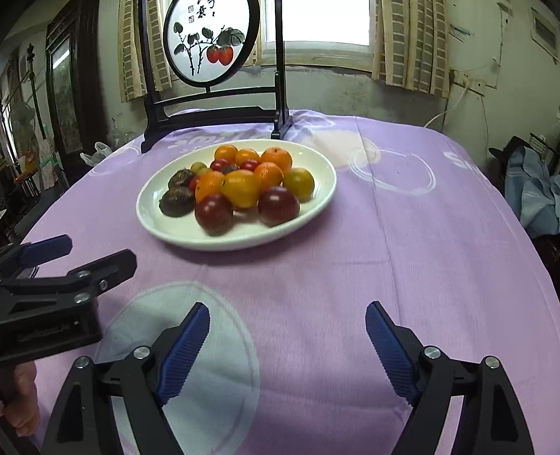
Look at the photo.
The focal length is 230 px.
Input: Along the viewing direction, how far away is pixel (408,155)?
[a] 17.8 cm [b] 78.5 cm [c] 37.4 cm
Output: c
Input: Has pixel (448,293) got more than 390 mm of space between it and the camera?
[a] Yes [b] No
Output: b
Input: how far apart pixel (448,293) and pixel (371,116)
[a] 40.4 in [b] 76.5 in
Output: a
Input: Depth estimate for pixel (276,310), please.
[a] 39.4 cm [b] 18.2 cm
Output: b
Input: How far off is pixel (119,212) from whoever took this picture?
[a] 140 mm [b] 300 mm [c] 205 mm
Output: b
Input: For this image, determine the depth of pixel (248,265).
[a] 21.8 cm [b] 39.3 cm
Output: a
